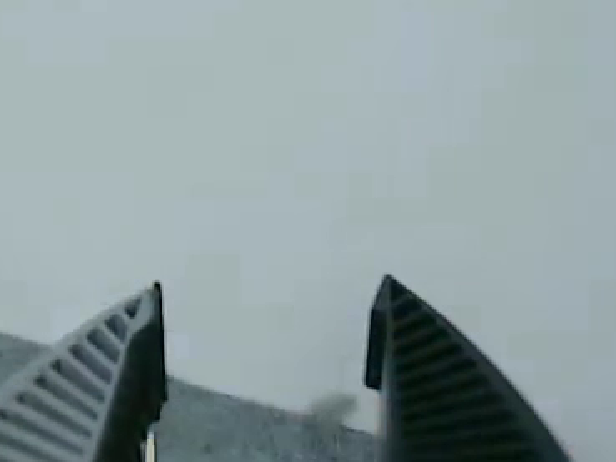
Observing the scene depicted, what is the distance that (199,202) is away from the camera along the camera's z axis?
48.6 cm

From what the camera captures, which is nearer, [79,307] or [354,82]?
[354,82]

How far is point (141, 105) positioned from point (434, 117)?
176 mm

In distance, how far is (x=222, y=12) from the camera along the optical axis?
0.417 metres

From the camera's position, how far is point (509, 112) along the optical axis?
426 mm

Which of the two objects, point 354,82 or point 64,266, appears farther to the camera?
point 64,266

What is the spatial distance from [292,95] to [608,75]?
168mm

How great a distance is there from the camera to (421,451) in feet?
0.294

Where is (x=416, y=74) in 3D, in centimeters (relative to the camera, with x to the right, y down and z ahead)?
(6.0, -8.7, 42.0)

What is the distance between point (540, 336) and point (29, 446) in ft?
1.515

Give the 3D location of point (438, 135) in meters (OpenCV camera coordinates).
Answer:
(0.074, -0.055, 0.439)

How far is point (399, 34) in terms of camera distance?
1.345ft

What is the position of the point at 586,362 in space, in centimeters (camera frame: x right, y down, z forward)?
(18.0, 8.5, 51.8)

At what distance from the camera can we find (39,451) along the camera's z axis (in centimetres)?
8.6

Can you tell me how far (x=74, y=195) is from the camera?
1.627 feet

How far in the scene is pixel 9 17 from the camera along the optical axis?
43.6 cm

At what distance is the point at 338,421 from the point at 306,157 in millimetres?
170

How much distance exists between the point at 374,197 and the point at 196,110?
0.121 metres

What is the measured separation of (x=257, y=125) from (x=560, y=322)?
9.07 inches

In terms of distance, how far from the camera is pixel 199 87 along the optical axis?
0.442 meters
